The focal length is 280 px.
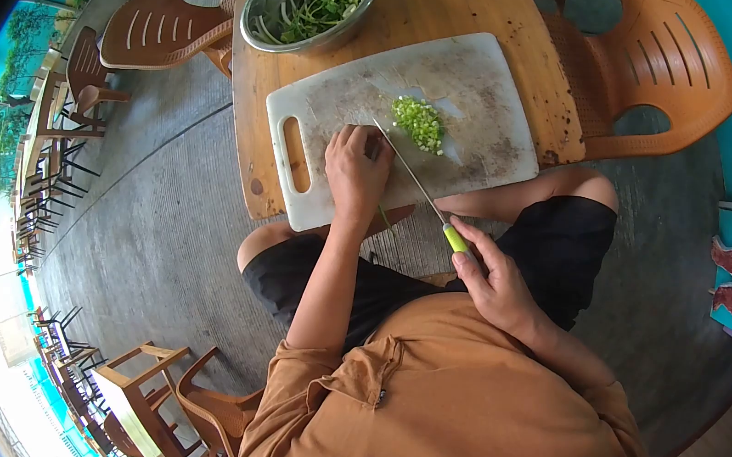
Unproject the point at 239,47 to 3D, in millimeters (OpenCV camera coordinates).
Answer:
(-265, -371, 450)

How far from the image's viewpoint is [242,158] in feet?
1.530

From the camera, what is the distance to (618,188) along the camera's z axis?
779mm

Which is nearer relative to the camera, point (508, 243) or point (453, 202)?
point (508, 243)

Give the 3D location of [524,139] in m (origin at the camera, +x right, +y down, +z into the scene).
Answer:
(0.228, -0.132, 0.349)

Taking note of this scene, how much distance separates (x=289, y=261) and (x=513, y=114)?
0.450 meters

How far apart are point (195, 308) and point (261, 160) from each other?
1268 millimetres

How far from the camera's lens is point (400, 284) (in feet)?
1.884

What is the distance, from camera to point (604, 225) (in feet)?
1.121

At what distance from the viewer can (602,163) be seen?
778 millimetres

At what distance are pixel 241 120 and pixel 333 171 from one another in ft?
0.800

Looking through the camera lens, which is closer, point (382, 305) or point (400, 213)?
point (382, 305)

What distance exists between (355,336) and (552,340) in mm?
333

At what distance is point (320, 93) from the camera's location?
1.355ft

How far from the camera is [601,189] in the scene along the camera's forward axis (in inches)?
13.66

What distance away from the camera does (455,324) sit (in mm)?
337

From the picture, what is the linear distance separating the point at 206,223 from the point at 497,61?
131.0cm

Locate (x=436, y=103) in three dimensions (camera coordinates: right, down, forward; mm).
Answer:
(101, -183, 376)

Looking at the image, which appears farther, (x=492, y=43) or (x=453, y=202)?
(x=453, y=202)

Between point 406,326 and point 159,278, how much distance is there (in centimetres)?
164.5

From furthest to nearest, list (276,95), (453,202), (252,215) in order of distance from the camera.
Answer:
(453,202) → (252,215) → (276,95)

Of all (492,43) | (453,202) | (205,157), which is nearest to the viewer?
(492,43)

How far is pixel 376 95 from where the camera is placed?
39.5 cm
